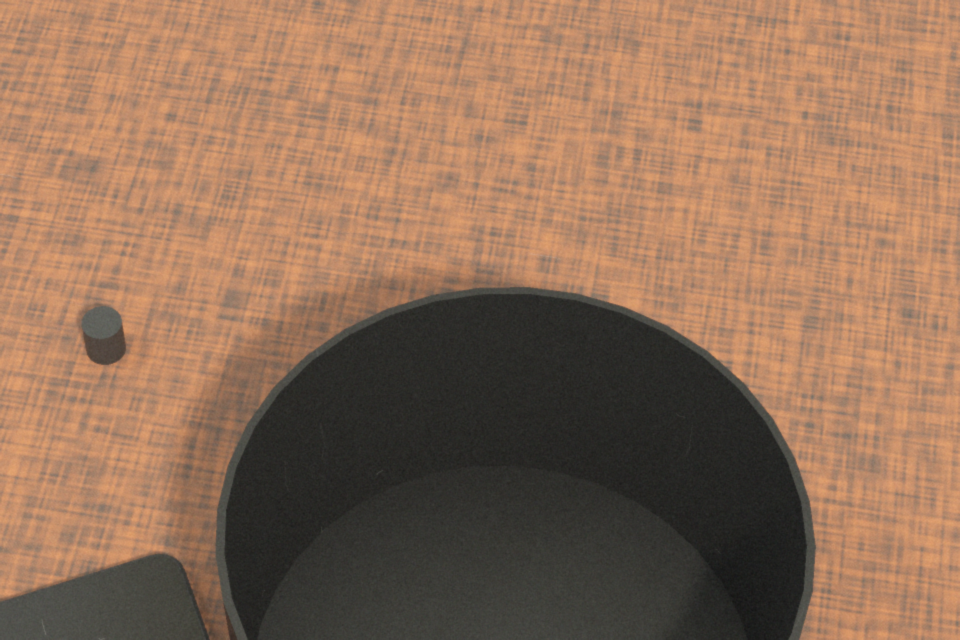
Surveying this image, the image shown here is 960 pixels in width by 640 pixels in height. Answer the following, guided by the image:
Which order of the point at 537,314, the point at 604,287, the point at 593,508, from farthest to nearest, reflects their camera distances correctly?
1. the point at 604,287
2. the point at 593,508
3. the point at 537,314

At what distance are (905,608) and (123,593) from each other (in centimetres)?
29.8

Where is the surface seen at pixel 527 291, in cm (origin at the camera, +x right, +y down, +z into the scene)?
(1.7, -1.0, 84.4)

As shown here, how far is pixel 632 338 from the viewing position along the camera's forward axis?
0.85 metres

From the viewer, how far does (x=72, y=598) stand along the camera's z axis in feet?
2.91

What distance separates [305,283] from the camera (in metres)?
0.99

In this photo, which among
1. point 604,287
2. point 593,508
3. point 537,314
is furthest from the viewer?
point 604,287

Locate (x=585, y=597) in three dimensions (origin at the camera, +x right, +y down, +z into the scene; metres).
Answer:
(0.040, 0.106, 0.899)

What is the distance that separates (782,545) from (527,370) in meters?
0.12

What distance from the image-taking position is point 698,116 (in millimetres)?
1046

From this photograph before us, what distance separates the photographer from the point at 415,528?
2.999 feet

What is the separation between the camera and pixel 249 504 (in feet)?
2.71

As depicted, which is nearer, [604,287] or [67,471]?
[67,471]

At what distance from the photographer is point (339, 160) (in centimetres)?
102.5

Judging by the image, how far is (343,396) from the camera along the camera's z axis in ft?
2.81

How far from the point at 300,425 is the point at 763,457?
0.17 meters

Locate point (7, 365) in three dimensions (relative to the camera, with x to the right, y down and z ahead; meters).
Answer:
(-0.192, 0.018, 0.958)

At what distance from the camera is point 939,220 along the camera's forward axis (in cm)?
101.5

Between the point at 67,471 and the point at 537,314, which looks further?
the point at 67,471

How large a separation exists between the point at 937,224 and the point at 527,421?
8.77 inches

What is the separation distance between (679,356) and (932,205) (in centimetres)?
22.8

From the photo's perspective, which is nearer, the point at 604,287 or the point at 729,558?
the point at 729,558

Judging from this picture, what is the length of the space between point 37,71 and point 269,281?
6.20 inches
